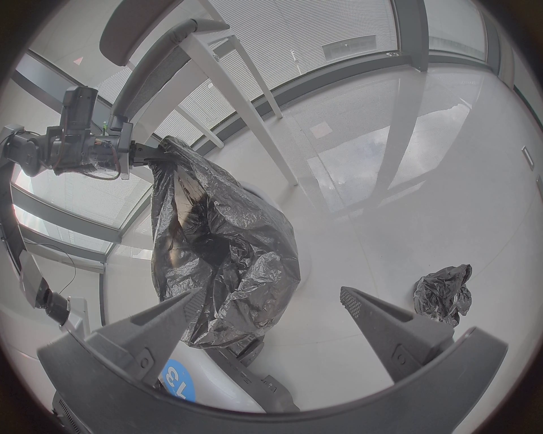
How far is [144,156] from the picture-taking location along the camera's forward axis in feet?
0.559

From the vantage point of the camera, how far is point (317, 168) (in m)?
0.411

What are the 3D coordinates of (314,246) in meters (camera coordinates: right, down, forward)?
(0.108, 0.072, 0.355)

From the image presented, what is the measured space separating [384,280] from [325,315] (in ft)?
0.522

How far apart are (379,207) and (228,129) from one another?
0.715 metres

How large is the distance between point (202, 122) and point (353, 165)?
29.03 inches

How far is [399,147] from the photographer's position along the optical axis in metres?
0.307

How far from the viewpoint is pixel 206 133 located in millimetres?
609

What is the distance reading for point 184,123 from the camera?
1.995 ft

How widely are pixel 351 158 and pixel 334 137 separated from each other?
103 millimetres

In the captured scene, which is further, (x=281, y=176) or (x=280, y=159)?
(x=281, y=176)

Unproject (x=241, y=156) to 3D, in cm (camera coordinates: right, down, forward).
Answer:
(-12.6, -26.2, 58.8)

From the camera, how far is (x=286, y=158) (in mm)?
473

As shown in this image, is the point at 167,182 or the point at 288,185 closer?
the point at 167,182

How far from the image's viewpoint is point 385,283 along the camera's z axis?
0.839ft

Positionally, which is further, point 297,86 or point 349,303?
point 297,86

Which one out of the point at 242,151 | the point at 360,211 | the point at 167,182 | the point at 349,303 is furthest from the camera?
the point at 242,151

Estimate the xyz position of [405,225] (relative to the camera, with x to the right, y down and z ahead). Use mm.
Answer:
(309, 18, 264)

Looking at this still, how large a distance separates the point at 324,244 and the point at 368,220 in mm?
122

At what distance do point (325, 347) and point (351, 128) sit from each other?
2.064ft

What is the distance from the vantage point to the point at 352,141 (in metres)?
0.380

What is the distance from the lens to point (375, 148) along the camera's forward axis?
13.42 inches

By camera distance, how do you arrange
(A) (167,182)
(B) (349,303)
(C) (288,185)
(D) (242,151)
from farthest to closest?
(D) (242,151)
(C) (288,185)
(A) (167,182)
(B) (349,303)
